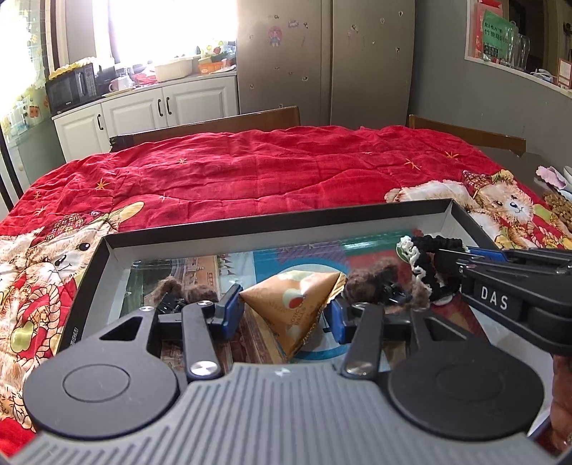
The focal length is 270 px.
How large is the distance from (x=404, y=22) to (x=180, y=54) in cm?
148.7

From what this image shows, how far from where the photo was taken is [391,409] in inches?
1.79

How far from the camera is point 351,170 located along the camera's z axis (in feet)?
1.123

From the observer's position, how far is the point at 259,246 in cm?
21.4

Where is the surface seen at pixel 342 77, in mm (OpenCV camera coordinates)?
(288, -734, 1136)

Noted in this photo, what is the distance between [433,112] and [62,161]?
2.520 m

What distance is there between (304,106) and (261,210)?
110.3 cm

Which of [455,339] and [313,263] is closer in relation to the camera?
[455,339]

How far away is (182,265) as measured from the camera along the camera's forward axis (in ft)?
0.666

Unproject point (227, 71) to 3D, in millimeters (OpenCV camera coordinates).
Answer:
(-335, -925, 1366)

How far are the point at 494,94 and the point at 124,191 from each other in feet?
4.108

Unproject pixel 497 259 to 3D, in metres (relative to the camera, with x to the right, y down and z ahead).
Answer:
(0.148, 0.022, 0.139)

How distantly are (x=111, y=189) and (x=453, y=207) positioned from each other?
423 mm

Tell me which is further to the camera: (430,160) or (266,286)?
(430,160)

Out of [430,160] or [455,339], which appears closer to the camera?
[455,339]

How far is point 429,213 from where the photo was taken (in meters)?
0.226

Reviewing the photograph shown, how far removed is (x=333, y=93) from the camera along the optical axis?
1182 mm

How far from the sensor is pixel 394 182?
32.2 centimetres

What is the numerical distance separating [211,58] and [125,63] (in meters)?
0.723

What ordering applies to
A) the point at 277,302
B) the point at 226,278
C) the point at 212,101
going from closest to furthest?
the point at 277,302, the point at 226,278, the point at 212,101

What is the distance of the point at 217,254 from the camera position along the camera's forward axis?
0.693 feet

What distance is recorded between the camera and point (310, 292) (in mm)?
132

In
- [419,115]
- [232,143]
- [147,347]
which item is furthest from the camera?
[419,115]
